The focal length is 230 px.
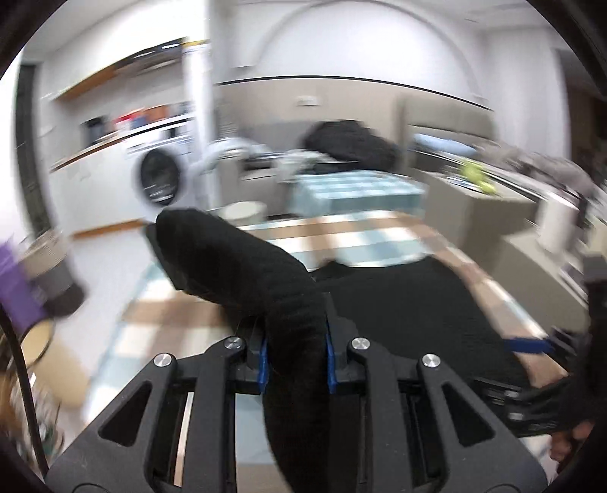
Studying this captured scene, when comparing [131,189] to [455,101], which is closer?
[131,189]

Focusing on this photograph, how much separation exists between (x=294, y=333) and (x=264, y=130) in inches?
105.81

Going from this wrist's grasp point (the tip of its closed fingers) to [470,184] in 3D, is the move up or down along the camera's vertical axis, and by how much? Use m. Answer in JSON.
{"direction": "up", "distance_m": 0.279}

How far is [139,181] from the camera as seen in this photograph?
5.813 feet

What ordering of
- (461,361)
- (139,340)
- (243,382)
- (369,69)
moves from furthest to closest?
(369,69) > (139,340) > (461,361) > (243,382)

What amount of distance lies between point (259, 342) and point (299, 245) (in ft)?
1.529

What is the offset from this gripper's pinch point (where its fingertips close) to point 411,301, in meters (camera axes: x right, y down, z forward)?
(0.172, 0.059, 0.184)

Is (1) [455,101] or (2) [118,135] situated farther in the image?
(1) [455,101]

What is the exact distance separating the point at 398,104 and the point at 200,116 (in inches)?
96.77

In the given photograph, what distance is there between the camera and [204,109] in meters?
1.624

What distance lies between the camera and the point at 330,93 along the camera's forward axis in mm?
2388

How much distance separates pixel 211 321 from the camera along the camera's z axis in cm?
33.8

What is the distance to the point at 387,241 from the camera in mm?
541

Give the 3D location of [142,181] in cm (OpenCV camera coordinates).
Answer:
(-143.5, -53.4, 178.5)

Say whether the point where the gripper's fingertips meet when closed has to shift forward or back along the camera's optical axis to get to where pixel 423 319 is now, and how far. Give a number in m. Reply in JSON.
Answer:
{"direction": "forward", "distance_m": 0.152}

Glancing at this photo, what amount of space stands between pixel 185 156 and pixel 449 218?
1.962 meters

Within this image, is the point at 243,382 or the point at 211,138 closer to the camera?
the point at 243,382

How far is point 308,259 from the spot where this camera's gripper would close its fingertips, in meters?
0.362

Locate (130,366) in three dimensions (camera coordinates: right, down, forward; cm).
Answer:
(-24.6, 18.8, 24.1)

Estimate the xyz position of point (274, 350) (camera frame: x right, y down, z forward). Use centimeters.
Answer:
(-0.9, 4.4, 8.5)

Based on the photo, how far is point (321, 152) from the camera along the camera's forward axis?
170.8cm

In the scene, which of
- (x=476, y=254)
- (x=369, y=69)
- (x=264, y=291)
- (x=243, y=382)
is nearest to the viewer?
(x=243, y=382)

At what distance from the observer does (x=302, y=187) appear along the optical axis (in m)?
1.446

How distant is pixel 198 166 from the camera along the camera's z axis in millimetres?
1597

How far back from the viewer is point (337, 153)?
170.7cm

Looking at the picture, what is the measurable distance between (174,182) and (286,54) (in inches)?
75.84

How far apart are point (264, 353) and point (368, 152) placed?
1906 millimetres
